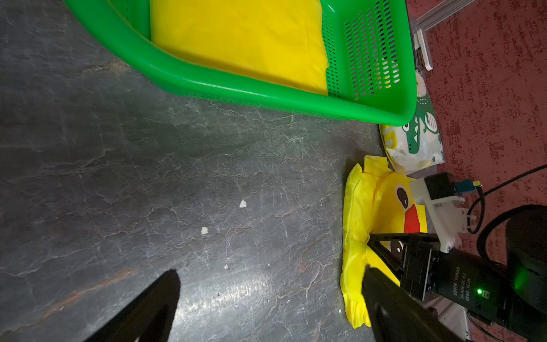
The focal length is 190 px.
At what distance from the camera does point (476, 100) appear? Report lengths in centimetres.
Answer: about 52.8 centimetres
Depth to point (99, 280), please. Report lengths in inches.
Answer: about 5.9 inches
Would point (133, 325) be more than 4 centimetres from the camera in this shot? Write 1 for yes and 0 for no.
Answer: 1
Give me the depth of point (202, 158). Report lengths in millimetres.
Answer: about 203 millimetres
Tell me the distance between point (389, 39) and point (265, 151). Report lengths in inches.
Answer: about 10.2 inches
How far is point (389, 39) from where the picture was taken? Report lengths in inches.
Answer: about 11.7 inches
